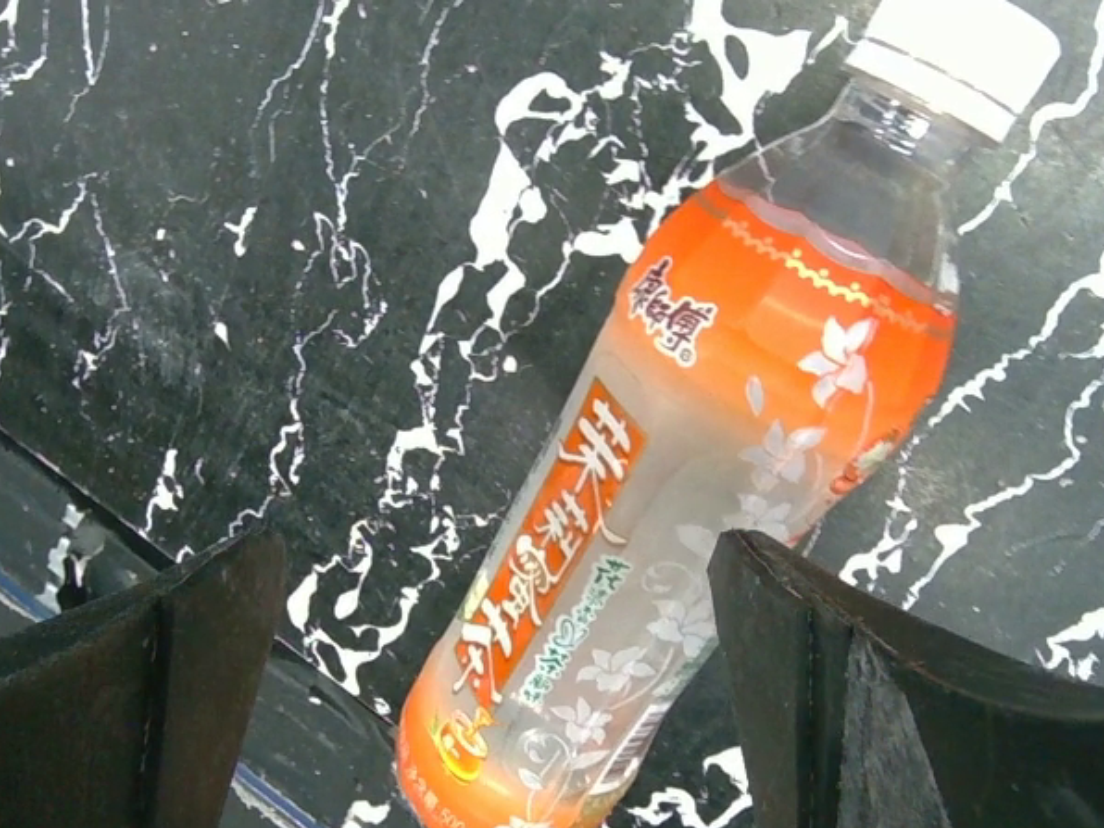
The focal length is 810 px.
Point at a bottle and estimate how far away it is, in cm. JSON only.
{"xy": [760, 380], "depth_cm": 13.1}
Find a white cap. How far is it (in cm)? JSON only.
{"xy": [967, 54], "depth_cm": 12.6}
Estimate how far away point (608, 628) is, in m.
0.160
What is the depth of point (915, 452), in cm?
19.7
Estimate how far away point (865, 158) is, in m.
0.132
